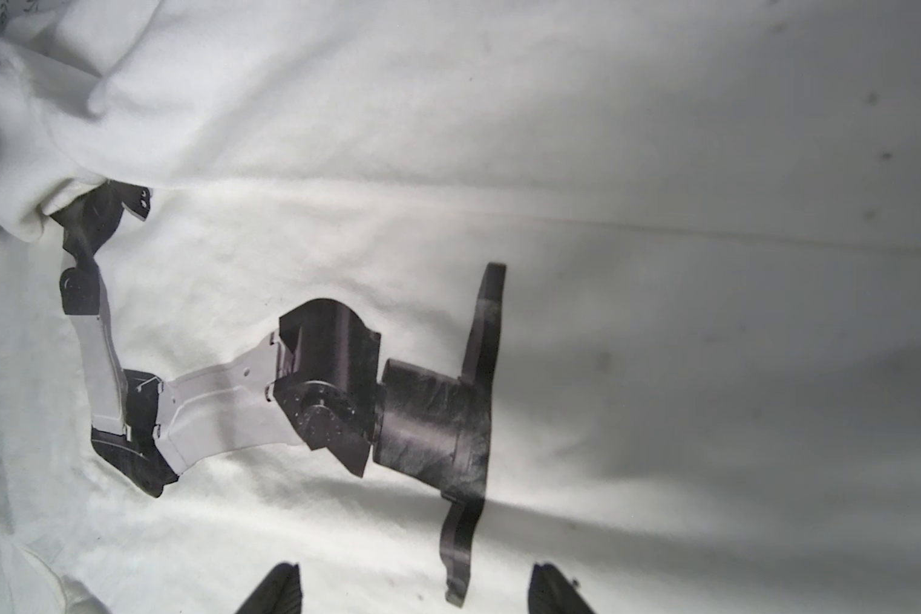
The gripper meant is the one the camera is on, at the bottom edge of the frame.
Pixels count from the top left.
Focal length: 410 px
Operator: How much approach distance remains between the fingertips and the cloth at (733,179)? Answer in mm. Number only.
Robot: 49
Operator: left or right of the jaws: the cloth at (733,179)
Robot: right
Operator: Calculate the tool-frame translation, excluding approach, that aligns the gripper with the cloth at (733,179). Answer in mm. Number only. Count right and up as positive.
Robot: (83, 78)
